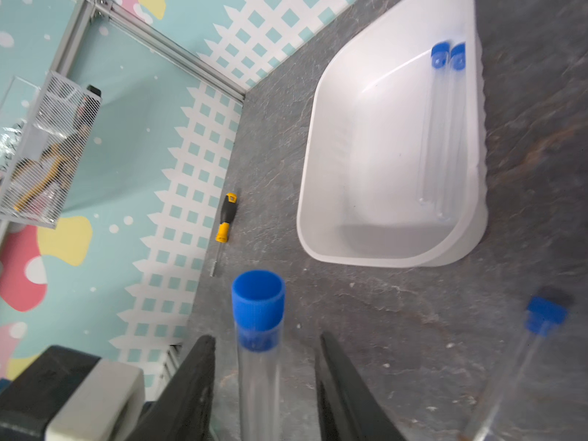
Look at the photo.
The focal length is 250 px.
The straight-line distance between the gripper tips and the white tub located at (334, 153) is 27.4 cm.
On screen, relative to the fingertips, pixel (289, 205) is higher.
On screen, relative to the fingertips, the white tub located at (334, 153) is higher.
